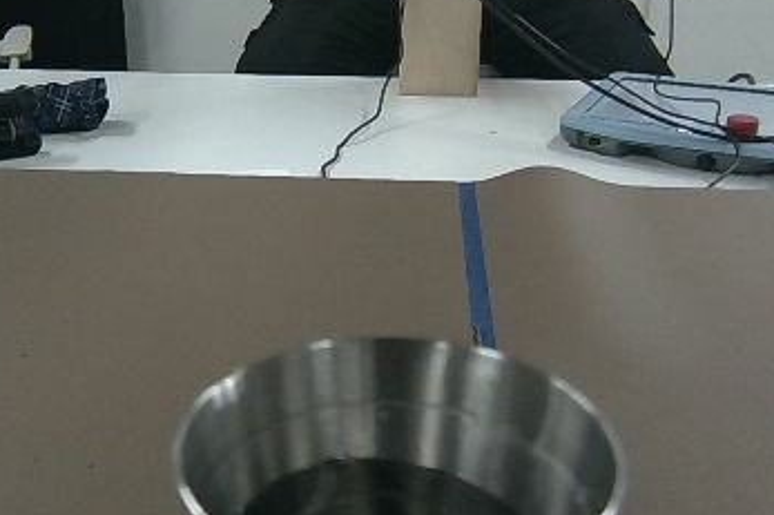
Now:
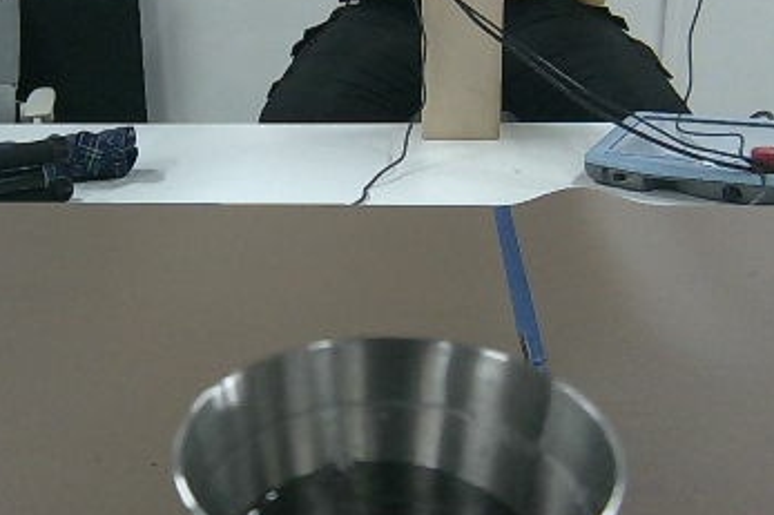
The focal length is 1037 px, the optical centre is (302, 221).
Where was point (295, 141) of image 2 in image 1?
[271, 94]
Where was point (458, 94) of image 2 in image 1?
[436, 49]
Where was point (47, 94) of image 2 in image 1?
[24, 32]
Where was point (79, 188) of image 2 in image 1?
[47, 141]
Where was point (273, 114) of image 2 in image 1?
[250, 64]
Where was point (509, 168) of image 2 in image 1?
[485, 129]
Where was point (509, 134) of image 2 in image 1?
[487, 92]
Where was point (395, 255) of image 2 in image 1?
[356, 235]
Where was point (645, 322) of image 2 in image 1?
[602, 315]
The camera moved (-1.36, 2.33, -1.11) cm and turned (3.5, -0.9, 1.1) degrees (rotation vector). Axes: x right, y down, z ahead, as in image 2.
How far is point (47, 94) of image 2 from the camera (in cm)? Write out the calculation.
Same point in image 1: (24, 32)
Lens distortion: small
Corrected for the turn = (24, 32) rotated by (-3.5, 0.9, -1.1) degrees = (41, 103)
Shift in y = 103 − 94 = 9 px, too small to triangulate
Depth ≈ 229.0 cm
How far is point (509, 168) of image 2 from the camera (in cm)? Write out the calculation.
Same point in image 1: (485, 129)
Lens distortion: small
Corrected for the turn = (485, 129) rotated by (-3.5, 0.9, -1.1) degrees = (500, 189)
Shift in y = 189 − 168 = 21 px
Pixels from centre = 189 − 221 = -32 px
Depth = (focal length × move down − pixels from centre × move ahead) ÷ shift = (1037 × 2.33 − (-32) × (-1.11)) ÷ 21 = (2416.21 − 35.52) ÷ 21 = 2380.69 ÷ 21 = 113.4 cm
